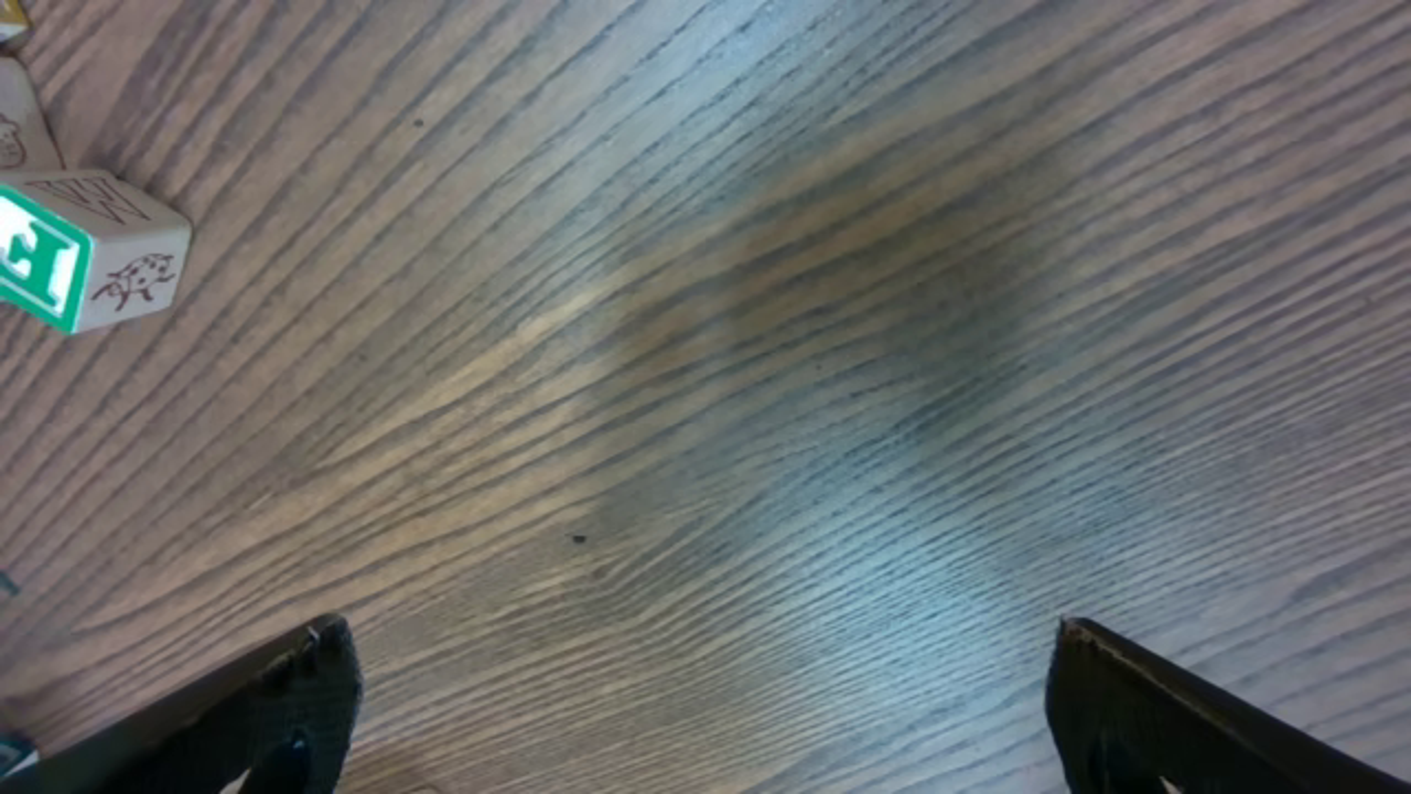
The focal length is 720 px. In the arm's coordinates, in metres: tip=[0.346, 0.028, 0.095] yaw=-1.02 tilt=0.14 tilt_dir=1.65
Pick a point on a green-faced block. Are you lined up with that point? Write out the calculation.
Green-faced block: at (82, 252)
Where the gripper would land: (750, 388)
Error right in the image ≈ -0.163 m
Error up in the image ≈ 0.037 m
Image right, in the arm's axes = (cos(yaw), sin(yaw)) = (cos(-1.02), sin(-1.02)) = (0.523, -0.852)
Image up, in the arm's axes = (-sin(yaw), cos(yaw)) = (0.852, 0.523)
Move = error right × image right + error up × image up = -0.163 × (0.523, -0.852) + 0.037 × (0.852, 0.523) = (-0.054, 0.158) m
Target = tip + move = (0.346, 0.028) + (-0.054, 0.158) = (0.292, 0.186) m
Length of the move = √((-0.054)² + 0.158²) = 0.167 m
Lined up (within 0.02 m)? 0.167 ≥ 0.02, so no
